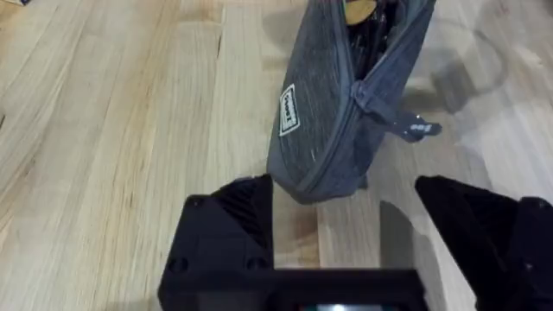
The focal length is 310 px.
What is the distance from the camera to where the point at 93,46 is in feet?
1.014

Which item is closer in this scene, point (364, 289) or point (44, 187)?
point (364, 289)

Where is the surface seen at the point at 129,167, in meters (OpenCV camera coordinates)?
(-0.118, 0.007, 0.256)

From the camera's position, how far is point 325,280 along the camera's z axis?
0.344ft

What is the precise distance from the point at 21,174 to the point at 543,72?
509mm

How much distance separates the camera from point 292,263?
0.765ft

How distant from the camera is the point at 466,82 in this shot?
12.77 inches

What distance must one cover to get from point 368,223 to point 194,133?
0.164 m

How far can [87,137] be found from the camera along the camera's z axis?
265mm

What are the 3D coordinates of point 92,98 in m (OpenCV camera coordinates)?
(-0.163, -0.054, 0.282)

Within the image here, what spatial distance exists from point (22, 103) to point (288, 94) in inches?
9.19

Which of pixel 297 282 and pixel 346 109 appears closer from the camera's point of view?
pixel 297 282

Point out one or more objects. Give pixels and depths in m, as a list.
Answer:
- bag (336, 121): 0.194 m

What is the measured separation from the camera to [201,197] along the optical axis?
0.525ft

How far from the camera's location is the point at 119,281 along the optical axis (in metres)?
0.219

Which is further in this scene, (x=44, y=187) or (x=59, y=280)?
(x=44, y=187)

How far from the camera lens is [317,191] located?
224 mm

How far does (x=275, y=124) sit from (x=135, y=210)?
5.09 inches
